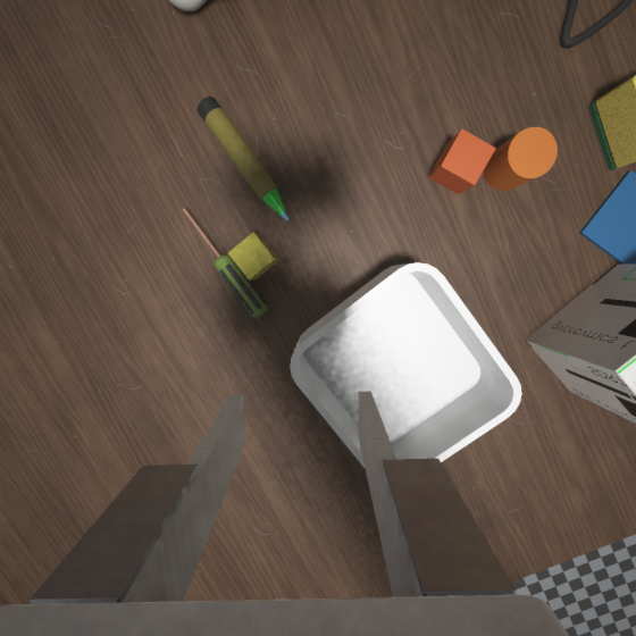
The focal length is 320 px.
Q1. Estimate depth: the bin at (407, 366). Give it in cm. Digits only.
A1. 28.9

Q2. Looking at this photo, what's the depth of the block at (461, 162), in cm? Digits only.
A2. 23.8

Q3. Is the cube at (253, 256) or is the spot at pixel (194, 411) the farther one from the camera?
A3. spot at pixel (194, 411)

